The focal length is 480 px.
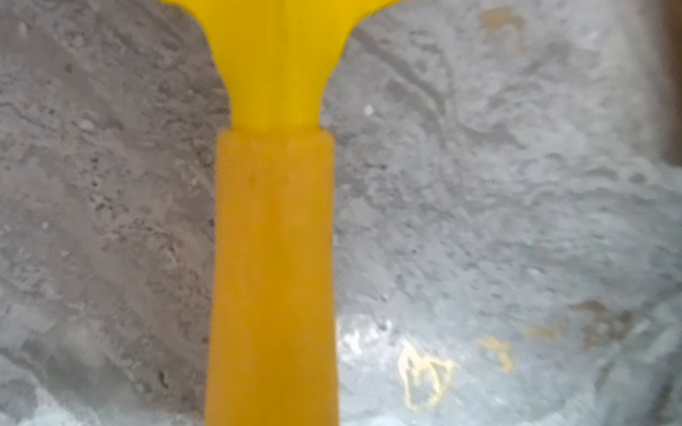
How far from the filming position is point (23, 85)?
7.7cm

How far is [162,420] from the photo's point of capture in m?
0.104

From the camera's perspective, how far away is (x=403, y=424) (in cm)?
11.9

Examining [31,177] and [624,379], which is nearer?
[31,177]

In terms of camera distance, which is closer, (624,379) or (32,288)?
(32,288)

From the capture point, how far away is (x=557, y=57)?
0.100 m

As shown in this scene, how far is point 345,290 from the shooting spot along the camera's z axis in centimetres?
10.5

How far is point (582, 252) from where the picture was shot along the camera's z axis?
0.379 feet

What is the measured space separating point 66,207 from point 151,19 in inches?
1.46

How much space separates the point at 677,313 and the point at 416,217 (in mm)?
70

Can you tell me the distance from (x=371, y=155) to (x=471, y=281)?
0.037m

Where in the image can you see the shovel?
(274, 250)

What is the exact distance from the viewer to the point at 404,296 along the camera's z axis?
10.9 centimetres

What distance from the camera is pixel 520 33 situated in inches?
3.82

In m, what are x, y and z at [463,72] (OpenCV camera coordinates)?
(0.023, -0.025, 0.097)

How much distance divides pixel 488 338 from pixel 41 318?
9.8cm

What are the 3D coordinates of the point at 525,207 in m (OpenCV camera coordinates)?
(0.038, -0.001, 0.109)

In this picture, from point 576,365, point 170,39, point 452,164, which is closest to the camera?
point 170,39
